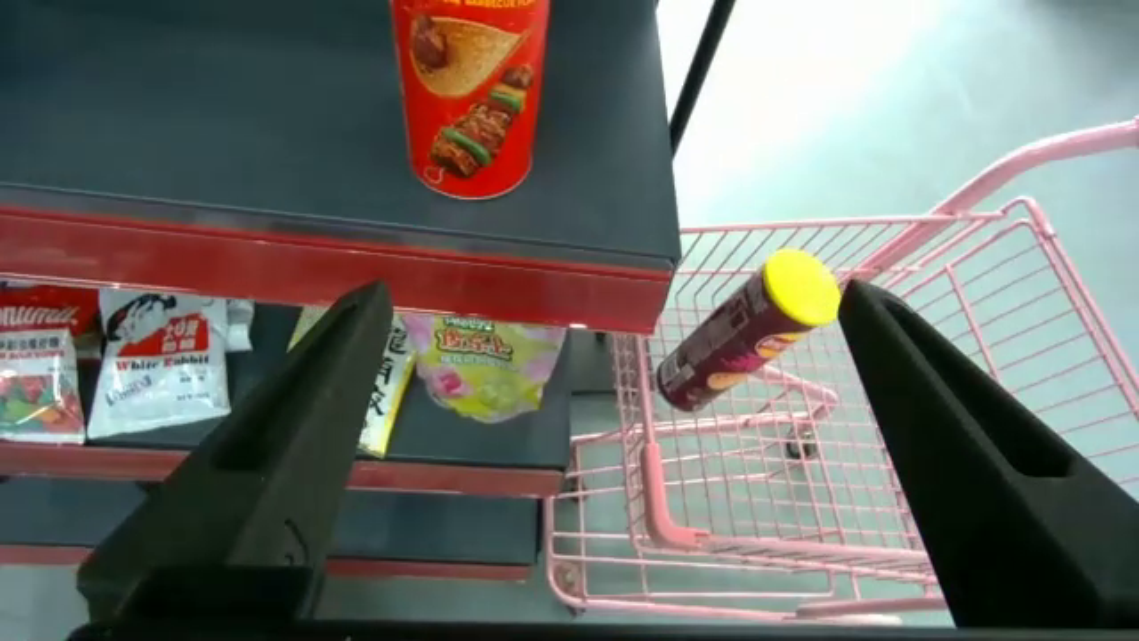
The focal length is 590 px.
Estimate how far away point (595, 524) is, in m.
1.144
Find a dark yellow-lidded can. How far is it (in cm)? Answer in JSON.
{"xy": [744, 333], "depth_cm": 50.1}
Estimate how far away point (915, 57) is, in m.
2.247
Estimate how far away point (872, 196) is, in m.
1.849
